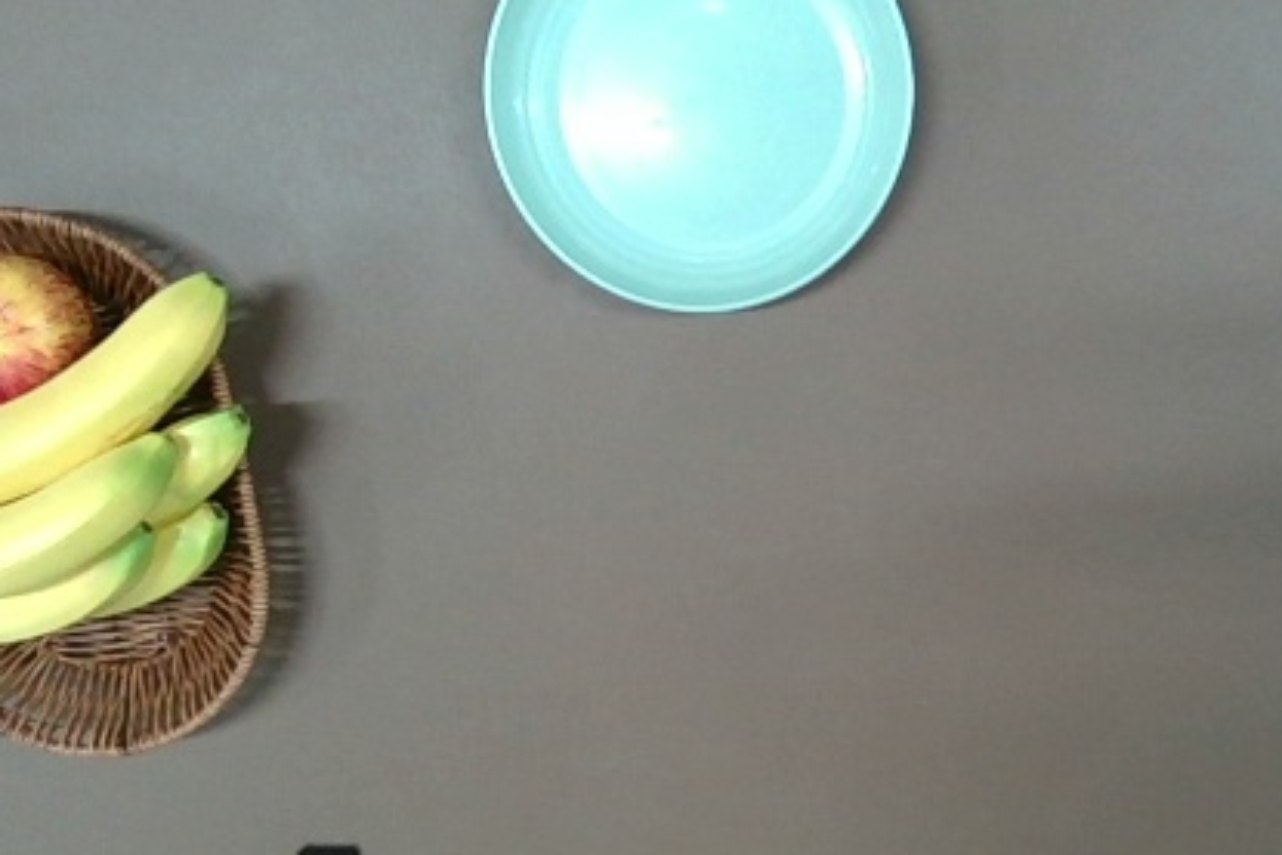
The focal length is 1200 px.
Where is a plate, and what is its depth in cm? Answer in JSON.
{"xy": [699, 66], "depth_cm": 56.7}
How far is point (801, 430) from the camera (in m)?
0.610
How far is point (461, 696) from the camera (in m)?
0.645
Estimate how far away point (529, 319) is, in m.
0.601
